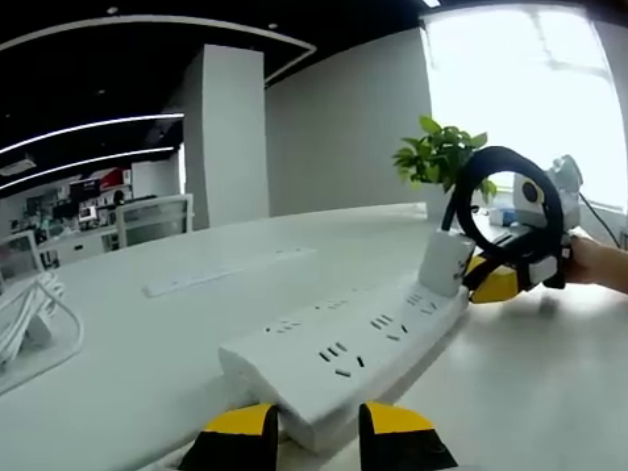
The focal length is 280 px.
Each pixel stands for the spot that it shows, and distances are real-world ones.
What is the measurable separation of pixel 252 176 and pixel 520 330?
9.539ft

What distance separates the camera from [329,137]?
2.990 meters

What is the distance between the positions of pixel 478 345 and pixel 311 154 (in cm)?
324.4

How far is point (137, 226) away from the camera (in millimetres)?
1263

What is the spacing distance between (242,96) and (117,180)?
345.2 cm

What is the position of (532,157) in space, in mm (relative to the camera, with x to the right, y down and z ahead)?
(1701, -701, 1636)

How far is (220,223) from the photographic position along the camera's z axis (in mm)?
2702

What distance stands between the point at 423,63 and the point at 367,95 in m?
0.676

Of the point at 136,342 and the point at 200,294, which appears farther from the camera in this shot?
the point at 200,294

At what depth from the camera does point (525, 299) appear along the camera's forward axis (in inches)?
8.77

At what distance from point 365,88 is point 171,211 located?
7.257ft

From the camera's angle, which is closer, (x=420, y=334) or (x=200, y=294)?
(x=420, y=334)

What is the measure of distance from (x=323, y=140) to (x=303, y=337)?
3.148 meters

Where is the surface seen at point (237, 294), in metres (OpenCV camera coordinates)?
(-0.081, 0.060, 0.281)

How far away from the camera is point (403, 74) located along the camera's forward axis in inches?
87.82

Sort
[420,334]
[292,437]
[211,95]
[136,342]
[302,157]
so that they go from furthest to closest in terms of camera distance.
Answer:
[302,157], [211,95], [136,342], [420,334], [292,437]

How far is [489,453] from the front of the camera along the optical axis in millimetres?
74

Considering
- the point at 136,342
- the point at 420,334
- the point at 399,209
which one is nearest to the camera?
the point at 420,334

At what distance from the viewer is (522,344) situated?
0.150m

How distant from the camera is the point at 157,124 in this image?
4242 mm

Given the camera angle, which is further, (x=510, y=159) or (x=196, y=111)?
(x=196, y=111)

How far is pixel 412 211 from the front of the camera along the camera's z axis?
1.098 meters

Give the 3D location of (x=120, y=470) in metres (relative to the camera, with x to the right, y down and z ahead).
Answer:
(-0.088, 0.099, 0.066)
